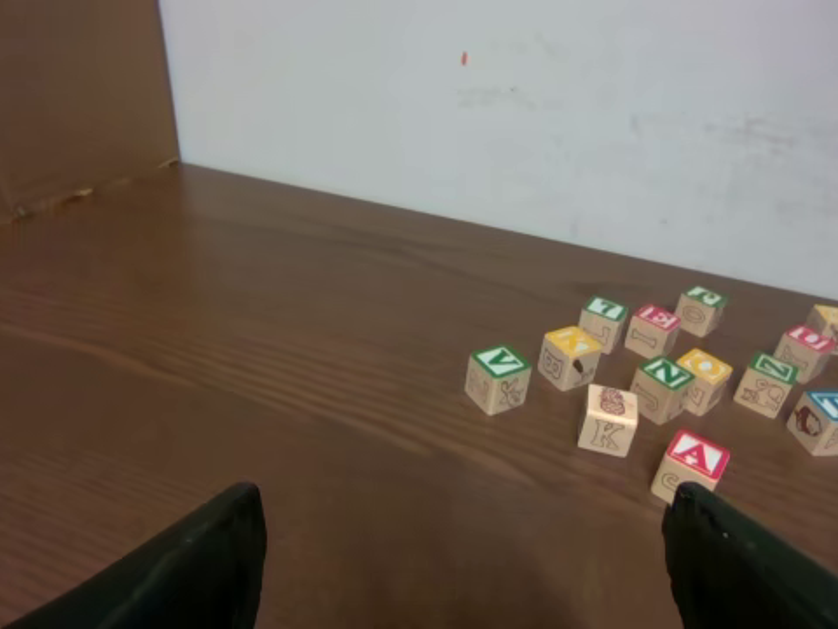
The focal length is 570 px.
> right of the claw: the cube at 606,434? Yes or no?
Yes
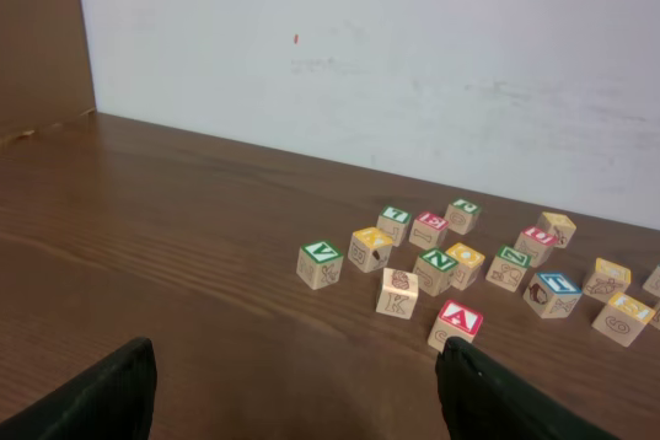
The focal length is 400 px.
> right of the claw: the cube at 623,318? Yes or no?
Yes
